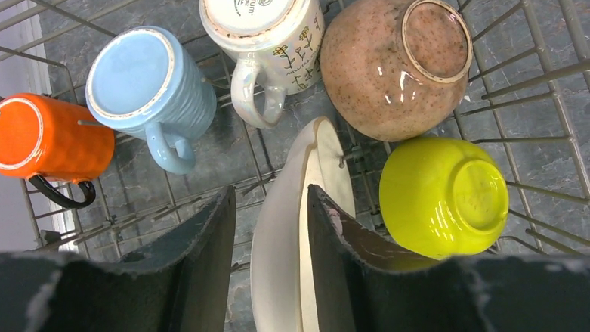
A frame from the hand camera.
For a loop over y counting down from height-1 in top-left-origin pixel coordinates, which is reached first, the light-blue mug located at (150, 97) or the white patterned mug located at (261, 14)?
The light-blue mug

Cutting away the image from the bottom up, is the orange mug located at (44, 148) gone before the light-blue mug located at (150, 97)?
Yes

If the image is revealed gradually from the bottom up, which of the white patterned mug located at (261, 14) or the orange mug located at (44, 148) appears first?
The orange mug

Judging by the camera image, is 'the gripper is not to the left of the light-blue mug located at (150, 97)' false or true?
True

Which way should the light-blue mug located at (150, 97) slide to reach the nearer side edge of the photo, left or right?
Left

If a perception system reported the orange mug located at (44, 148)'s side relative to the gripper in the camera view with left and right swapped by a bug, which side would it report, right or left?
Right

